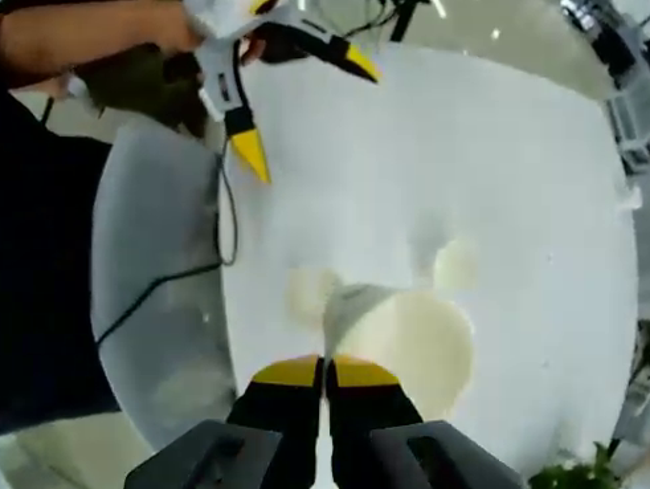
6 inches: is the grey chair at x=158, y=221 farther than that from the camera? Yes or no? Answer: yes
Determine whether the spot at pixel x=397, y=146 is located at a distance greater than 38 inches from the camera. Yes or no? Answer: no
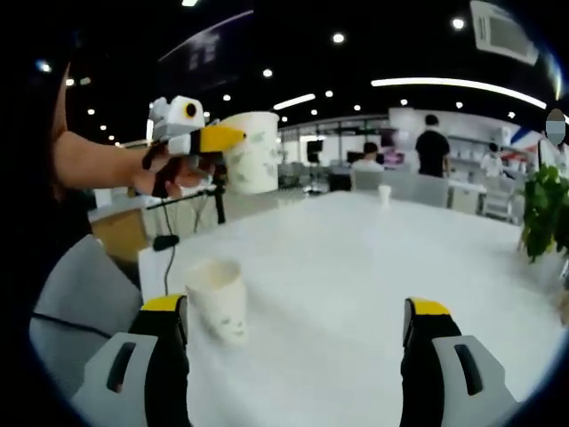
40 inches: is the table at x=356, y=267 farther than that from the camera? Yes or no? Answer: no
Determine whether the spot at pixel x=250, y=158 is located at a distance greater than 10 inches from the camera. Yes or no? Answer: no
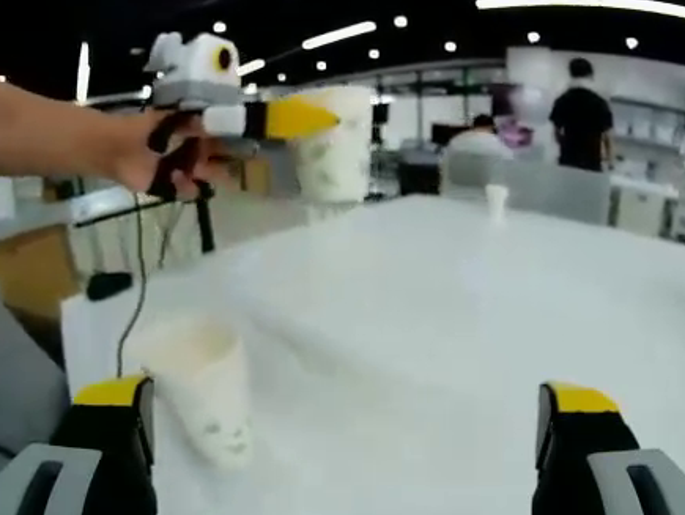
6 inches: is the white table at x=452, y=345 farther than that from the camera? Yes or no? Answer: yes
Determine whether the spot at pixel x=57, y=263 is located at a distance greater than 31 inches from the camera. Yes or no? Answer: yes
